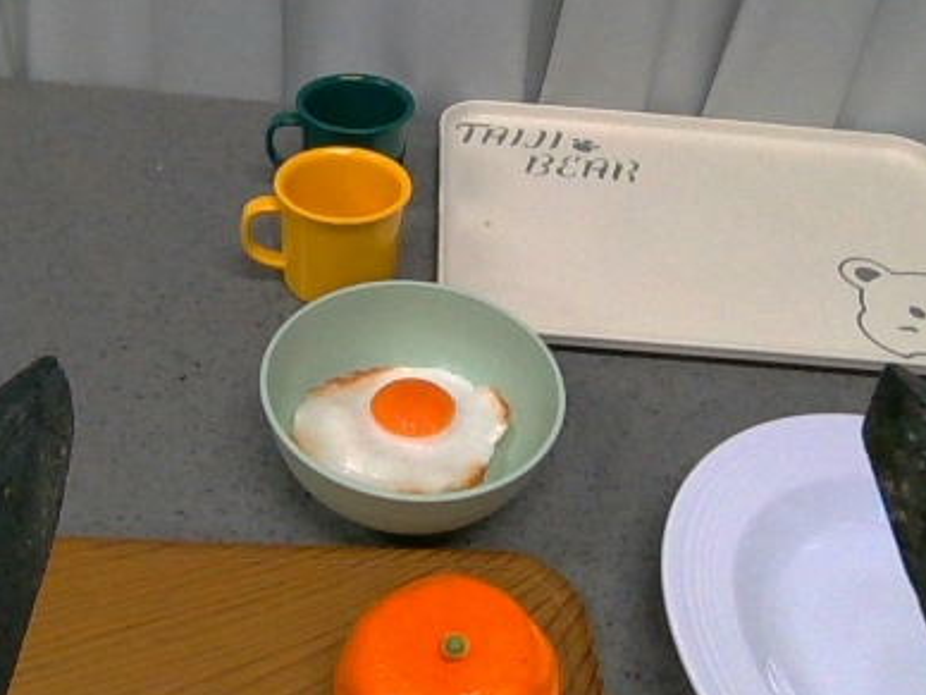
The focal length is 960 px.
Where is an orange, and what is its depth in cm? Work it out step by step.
Pixel: (447, 679)
Opposite edges: (337, 675), (559, 675)
Span in pixels = 559 - 337 = 222 px
Actual span ~ 7.2 cm
Depth = focal length * actual span / span in pixels = 960 * 7.2 / 222 = 31.1 cm
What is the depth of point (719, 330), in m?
0.548
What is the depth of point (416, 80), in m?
0.737
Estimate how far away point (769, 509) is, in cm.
41.4
